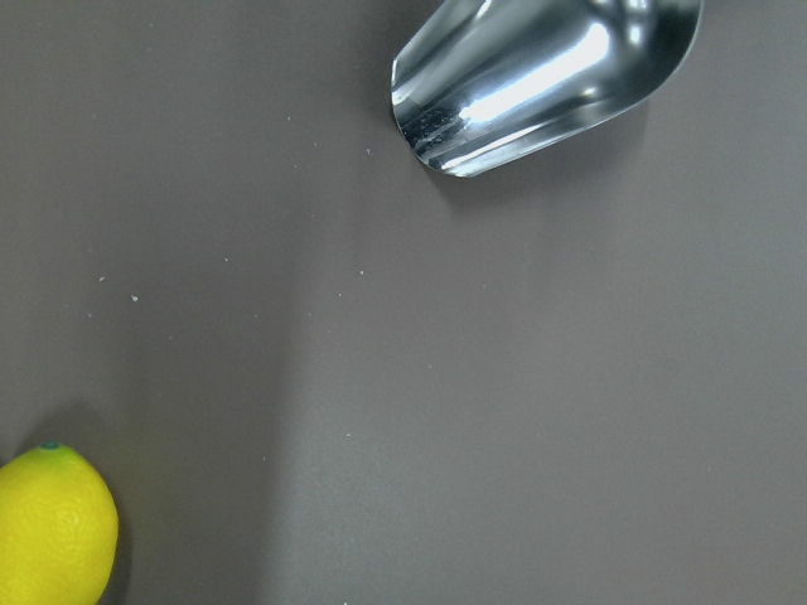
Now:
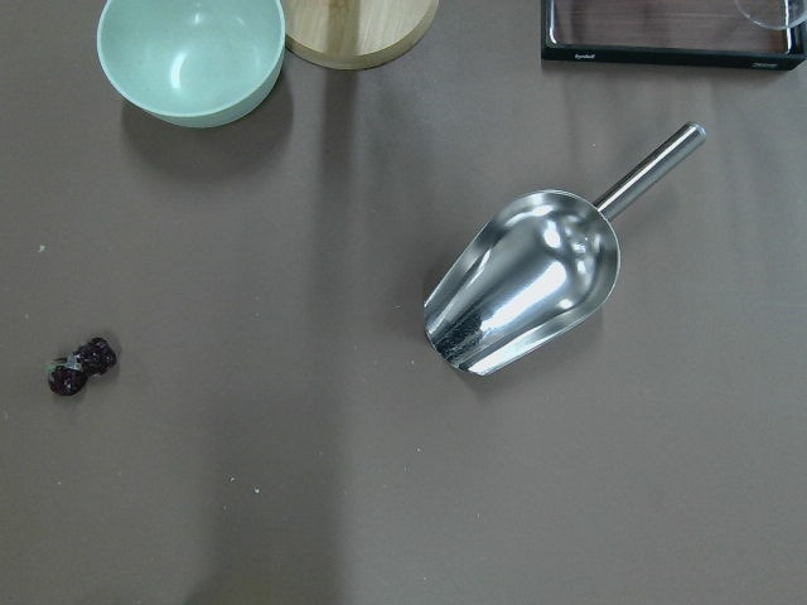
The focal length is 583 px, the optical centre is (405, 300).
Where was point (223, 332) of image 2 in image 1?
[98, 70]
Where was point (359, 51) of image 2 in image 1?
out of view
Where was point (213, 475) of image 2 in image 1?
[77, 270]
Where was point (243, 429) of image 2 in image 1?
[121, 212]
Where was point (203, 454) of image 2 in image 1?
[64, 240]
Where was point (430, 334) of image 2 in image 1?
[397, 111]
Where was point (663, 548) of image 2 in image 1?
[659, 432]
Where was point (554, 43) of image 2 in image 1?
out of view
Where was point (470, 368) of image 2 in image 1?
[448, 166]
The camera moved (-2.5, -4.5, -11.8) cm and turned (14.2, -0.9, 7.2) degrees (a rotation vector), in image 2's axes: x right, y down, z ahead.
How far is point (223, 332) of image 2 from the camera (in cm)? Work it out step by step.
In image 1: (98, 70)
Lens distortion: small
Without the rotation = (98, 70) rotated by (-14.2, 0.9, -7.2) degrees = (110, 262)
Disparity in x = 110 - 223 = -113 px
Pixels from centre = 110 - 405 = -295 px
Depth = (focal length × move right - pixels from centre × move ahead) / disparity = (583 × (-2.5) - (-295) × (-11.8)) / (-113) = (-1457.5 - 3481) / (-113) = -4938.5 / (-113) = 43.7 cm
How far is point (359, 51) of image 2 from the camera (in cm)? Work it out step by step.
In image 1: out of view, so can't triangulate
Depth by eye ≈ 46.7 cm
